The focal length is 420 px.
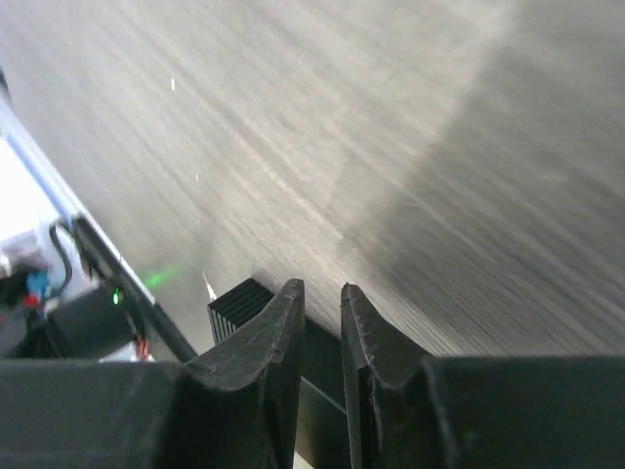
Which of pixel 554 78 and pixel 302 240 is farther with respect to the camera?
pixel 302 240

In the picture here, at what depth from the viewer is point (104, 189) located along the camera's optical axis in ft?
1.091

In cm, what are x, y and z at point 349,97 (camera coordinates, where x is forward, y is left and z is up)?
(12.6, -1.1, 4.1)

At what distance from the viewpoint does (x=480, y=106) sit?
0.323 feet

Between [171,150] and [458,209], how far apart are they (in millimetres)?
163

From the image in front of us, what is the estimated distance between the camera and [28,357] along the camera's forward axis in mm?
322

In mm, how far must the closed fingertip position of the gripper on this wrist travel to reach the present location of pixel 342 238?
21

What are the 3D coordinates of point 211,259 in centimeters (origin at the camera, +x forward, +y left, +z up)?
(24.6, 5.8, -1.4)

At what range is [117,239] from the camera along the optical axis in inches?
14.59

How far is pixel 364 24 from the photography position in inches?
4.41

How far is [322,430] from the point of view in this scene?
0.169 metres

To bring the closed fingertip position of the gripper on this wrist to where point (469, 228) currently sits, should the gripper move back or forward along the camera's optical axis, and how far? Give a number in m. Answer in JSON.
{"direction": "back", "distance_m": 0.035}

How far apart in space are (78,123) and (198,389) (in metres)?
0.327

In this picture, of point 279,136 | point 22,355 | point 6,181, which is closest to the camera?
point 279,136

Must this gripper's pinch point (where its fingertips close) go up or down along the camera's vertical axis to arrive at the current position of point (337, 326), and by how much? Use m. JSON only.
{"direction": "down", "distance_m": 0.020}

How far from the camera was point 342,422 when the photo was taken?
0.157m

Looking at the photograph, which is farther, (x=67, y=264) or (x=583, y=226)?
(x=67, y=264)

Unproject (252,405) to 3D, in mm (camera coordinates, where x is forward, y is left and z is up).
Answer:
(53, 8, -22)

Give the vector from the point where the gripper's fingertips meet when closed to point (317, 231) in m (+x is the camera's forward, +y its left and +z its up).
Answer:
(0.014, 0.001, 0.021)

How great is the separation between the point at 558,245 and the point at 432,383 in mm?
80

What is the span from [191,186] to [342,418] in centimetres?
13.8

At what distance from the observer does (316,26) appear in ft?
0.405

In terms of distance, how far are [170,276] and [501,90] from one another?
0.267 metres

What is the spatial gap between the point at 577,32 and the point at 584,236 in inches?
1.71

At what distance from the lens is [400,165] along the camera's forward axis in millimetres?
122

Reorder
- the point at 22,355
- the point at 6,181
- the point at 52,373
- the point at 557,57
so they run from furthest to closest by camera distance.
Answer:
the point at 6,181, the point at 22,355, the point at 557,57, the point at 52,373

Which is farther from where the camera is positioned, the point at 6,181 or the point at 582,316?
the point at 6,181
